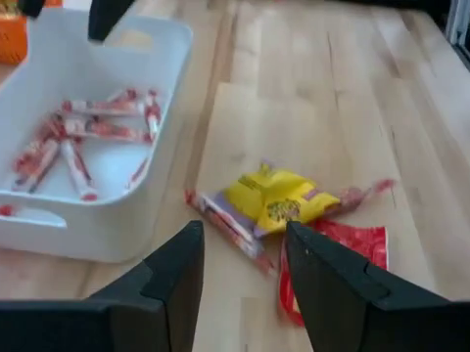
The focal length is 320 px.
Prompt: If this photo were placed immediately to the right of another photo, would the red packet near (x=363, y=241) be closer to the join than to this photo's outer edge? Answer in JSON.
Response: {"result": "no"}

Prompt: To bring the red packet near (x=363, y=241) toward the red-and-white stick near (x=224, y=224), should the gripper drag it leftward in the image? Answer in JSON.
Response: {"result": "yes"}

